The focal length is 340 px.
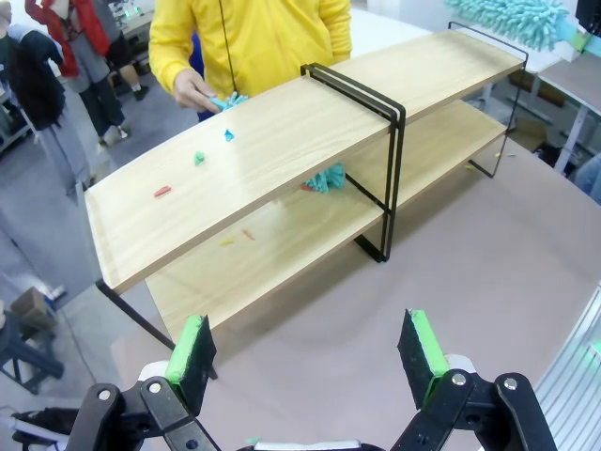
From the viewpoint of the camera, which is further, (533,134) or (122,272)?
(533,134)

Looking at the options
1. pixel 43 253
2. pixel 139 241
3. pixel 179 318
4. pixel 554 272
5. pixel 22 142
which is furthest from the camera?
pixel 22 142

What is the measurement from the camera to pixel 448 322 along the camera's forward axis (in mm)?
591

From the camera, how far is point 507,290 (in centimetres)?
60.6

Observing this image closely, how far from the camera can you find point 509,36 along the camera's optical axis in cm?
40.9

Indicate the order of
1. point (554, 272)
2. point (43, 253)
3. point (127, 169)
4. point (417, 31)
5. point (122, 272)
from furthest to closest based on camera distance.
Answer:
point (43, 253), point (417, 31), point (554, 272), point (127, 169), point (122, 272)

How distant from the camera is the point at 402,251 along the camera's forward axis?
700 mm

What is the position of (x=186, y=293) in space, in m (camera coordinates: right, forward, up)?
(-0.182, 0.518, -0.101)

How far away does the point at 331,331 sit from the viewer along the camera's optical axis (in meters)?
0.615

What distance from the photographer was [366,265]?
690 mm

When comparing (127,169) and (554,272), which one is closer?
(127,169)

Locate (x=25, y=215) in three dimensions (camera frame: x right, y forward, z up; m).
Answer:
(-2.303, 2.194, 0.125)

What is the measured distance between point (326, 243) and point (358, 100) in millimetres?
227

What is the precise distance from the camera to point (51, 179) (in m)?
2.424

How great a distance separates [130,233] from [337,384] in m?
0.418

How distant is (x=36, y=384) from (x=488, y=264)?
2.122m

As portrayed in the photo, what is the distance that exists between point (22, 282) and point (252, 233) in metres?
2.224

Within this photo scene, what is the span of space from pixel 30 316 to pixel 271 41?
176.4 cm

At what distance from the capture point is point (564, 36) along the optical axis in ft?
1.061

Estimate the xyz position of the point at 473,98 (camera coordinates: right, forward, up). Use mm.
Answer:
(1053, 1778, 803)

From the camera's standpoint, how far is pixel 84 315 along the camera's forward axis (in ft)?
5.186

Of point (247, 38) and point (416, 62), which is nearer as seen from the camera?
point (416, 62)

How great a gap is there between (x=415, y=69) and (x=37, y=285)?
2366 millimetres
